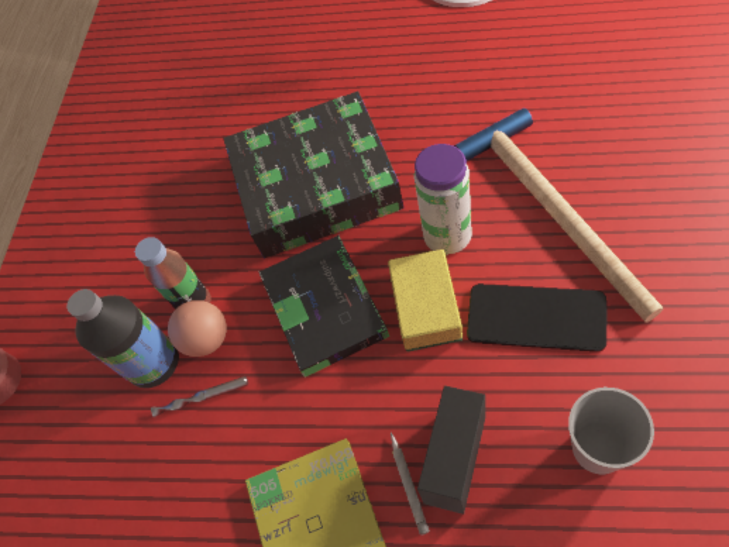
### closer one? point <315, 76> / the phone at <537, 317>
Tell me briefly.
The phone at <537, 317> is nearer.

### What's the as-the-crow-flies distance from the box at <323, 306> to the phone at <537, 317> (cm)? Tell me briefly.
About 25.2 centimetres apart.

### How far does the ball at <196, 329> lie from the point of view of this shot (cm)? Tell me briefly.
Its depth is about 76.9 centimetres.

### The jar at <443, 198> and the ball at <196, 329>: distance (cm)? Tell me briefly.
My estimate is 31.6 centimetres.

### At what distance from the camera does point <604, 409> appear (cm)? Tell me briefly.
About 66.9 centimetres from the camera.

